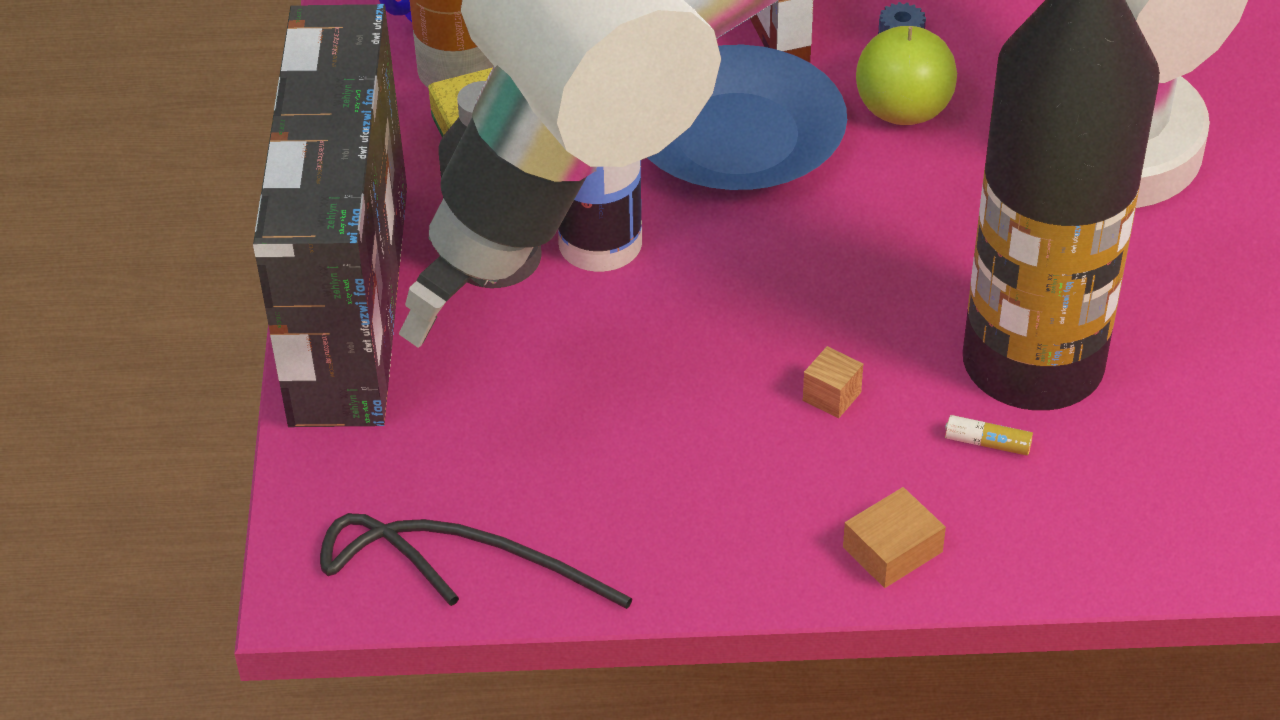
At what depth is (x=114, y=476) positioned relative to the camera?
255.6cm

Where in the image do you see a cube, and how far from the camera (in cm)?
(832, 382), 142.2 cm

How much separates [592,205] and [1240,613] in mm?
463

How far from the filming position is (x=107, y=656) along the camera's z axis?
239.4 centimetres

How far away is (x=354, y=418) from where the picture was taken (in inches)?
56.40

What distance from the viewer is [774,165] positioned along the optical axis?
5.201 feet

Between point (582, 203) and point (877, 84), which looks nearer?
point (582, 203)

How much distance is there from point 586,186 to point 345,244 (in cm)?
20.2

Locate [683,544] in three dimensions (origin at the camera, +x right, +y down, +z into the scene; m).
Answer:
(0.025, 0.107, 1.373)

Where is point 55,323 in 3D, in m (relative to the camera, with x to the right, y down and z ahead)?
(-0.668, -0.042, 2.714)

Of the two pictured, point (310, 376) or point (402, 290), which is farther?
point (402, 290)

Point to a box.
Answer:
(333, 216)

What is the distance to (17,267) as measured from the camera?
2.777 m

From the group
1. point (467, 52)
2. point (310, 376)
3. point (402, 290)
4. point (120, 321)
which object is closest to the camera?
point (310, 376)

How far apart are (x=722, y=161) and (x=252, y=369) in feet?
3.891

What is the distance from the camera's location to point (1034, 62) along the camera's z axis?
127.1 cm

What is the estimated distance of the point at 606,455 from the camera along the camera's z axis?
142.0 cm

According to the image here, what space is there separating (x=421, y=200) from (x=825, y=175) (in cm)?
26.9

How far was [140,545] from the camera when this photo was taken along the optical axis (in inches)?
98.06
